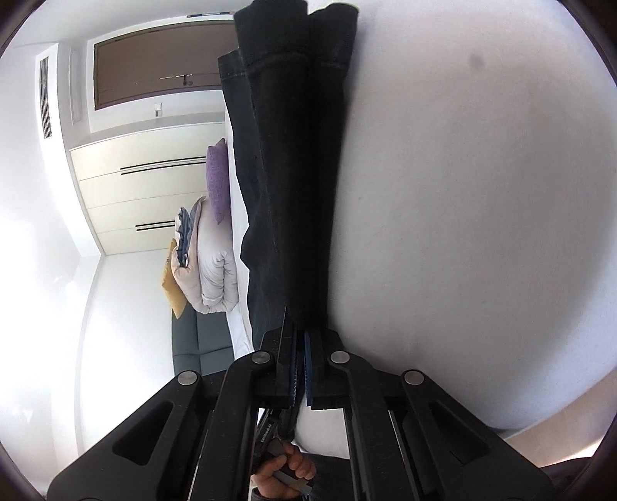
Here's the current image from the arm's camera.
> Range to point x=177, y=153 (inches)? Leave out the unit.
92.9
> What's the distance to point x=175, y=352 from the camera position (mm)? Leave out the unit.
2042
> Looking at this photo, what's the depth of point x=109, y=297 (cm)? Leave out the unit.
228.2
